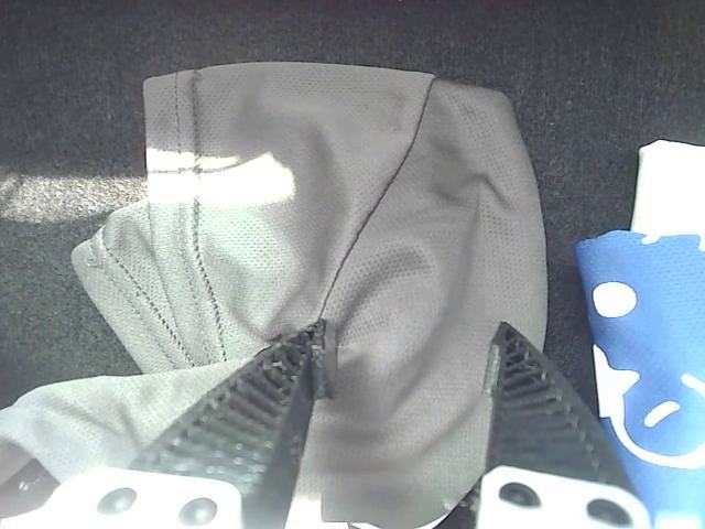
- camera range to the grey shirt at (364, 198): 16 cm
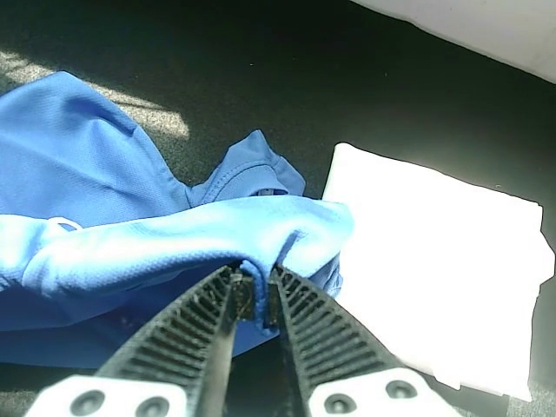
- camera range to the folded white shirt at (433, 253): 28 cm
